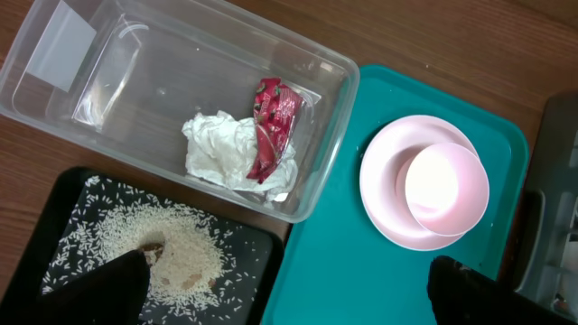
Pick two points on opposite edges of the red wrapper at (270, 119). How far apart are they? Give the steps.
Physical span ≈ 12.2 cm
Opposite edges: (250, 178), (283, 85)
Apparent span = √((283 - 250)² + (178 - 85)²) = 99 px
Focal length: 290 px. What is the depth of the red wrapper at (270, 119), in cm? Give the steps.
Depth = focal length × physical span / apparent span = 290 × 12.2 / 99 = 35.7 cm
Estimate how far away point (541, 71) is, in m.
0.471
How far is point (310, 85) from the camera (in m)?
0.399
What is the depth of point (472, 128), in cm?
44.1
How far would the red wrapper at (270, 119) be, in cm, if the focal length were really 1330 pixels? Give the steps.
Depth = focal length × physical span / apparent span = 1330 × 12.2 / 99 = 163.9 cm
